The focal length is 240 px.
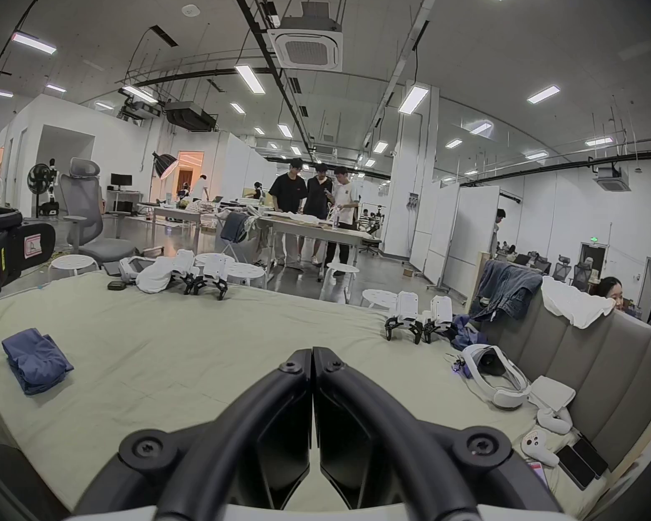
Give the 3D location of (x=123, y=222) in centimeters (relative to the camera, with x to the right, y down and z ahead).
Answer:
(-536.3, -94.0, 471.8)

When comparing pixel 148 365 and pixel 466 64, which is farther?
pixel 466 64

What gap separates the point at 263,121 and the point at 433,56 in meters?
5.61

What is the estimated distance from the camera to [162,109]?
16.438 ft

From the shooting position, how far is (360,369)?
668 mm

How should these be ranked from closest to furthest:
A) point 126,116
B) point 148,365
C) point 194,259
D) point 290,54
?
point 148,365
point 194,259
point 290,54
point 126,116

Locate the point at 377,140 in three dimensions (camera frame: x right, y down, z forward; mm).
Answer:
(1710, -3817, 6818)

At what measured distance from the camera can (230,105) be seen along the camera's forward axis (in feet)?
20.06

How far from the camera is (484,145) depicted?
626.9cm

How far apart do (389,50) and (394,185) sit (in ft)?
11.55

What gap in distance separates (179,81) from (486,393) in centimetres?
882.1

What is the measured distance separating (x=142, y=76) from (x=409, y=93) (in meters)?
7.41

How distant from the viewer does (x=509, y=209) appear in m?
6.70

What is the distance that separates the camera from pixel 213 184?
647.7 centimetres

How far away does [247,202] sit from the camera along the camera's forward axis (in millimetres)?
2954

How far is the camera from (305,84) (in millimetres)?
5870

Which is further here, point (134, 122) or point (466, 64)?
point (134, 122)

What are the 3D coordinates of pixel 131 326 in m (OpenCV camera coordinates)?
(-0.623, 0.222, 0.576)

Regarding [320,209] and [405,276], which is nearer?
[320,209]

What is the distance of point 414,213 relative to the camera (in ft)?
19.42

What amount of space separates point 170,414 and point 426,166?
6808mm

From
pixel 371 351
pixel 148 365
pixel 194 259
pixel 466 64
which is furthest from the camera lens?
pixel 466 64

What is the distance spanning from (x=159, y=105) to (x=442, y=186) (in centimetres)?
783.5
